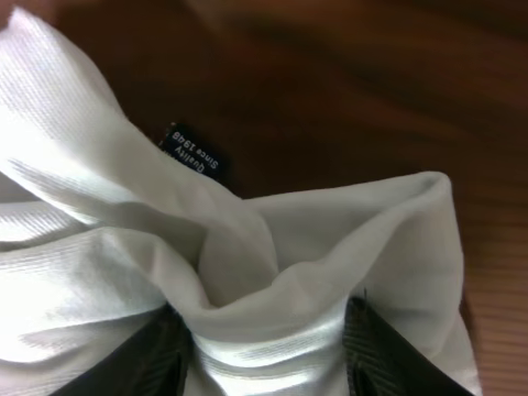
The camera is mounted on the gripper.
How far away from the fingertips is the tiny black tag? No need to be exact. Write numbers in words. Five centimetres
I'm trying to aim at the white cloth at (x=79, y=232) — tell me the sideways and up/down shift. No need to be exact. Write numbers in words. Five centimetres left; three centimetres up
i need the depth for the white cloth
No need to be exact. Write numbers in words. Nine centimetres
